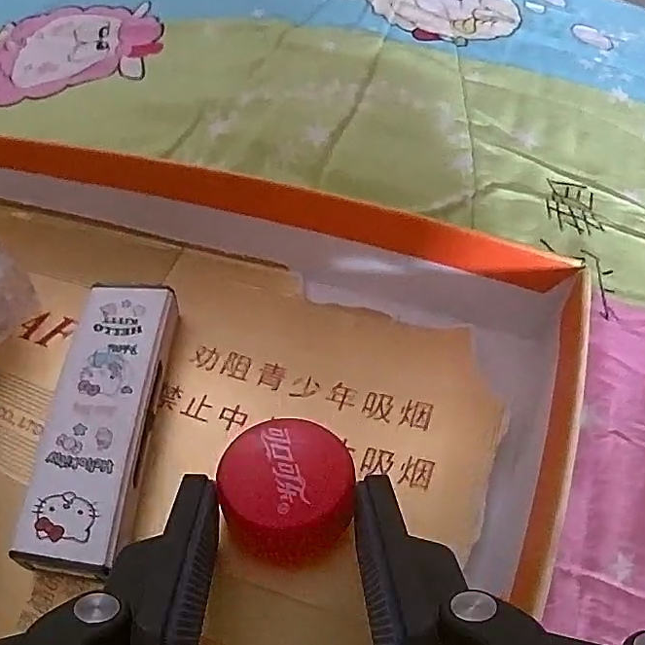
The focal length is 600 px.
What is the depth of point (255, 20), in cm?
26.7
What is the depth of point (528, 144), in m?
0.21
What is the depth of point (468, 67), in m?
0.24
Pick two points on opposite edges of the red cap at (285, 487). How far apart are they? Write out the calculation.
Real size ≈ 3.2 cm
Edges: (285, 418), (285, 564)
Size in the image = 564 - 418 = 146 px
